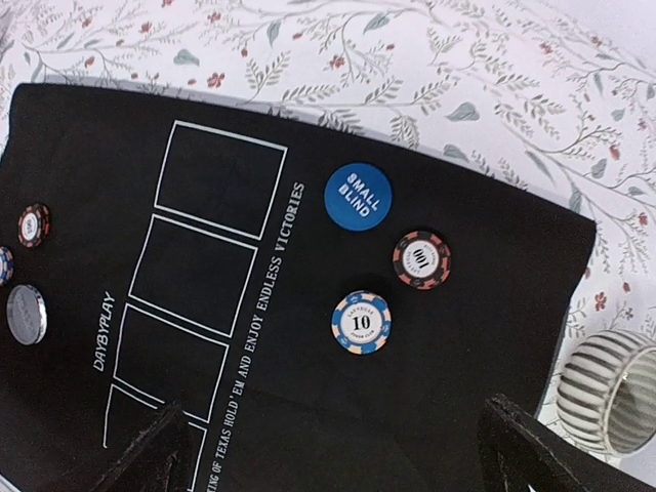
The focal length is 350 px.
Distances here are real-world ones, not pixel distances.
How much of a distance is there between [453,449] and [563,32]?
430 millimetres

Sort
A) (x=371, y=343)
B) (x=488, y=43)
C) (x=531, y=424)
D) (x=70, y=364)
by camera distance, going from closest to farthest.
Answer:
(x=531, y=424), (x=371, y=343), (x=70, y=364), (x=488, y=43)

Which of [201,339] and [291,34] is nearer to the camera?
[201,339]

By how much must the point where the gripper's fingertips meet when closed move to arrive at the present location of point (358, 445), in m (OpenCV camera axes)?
(0.021, 0.103, 0.145)

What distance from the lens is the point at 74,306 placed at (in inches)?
10.00

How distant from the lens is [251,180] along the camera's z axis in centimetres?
25.4

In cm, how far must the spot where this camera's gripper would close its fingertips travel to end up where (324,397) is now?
16.2

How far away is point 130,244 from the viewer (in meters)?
0.257

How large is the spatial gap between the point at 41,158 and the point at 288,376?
12.68 inches

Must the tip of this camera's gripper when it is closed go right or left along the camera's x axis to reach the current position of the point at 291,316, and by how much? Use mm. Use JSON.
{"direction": "left", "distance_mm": 29}

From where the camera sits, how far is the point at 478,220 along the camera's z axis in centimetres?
24.8

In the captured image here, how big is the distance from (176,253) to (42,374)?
0.675 ft

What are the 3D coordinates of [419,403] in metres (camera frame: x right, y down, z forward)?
(0.068, 0.121, 0.240)

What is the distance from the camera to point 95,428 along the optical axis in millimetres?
242

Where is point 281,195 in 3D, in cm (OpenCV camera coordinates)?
(-3.6, -3.6, 25.4)

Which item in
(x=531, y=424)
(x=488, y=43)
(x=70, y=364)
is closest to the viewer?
(x=531, y=424)

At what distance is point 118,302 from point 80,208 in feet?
0.315

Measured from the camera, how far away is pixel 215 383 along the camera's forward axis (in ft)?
0.805

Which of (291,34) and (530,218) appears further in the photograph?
(291,34)

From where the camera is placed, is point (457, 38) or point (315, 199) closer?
point (315, 199)

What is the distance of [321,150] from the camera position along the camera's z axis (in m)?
0.250

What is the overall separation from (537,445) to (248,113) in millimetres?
262

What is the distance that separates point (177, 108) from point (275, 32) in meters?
0.115

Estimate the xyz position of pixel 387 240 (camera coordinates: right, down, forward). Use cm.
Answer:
(4.2, -0.3, 25.2)

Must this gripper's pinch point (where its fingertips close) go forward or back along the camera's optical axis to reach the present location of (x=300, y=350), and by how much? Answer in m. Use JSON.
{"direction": "forward", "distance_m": 0.154}

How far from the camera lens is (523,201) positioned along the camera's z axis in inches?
9.62

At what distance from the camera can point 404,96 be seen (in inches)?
10.55
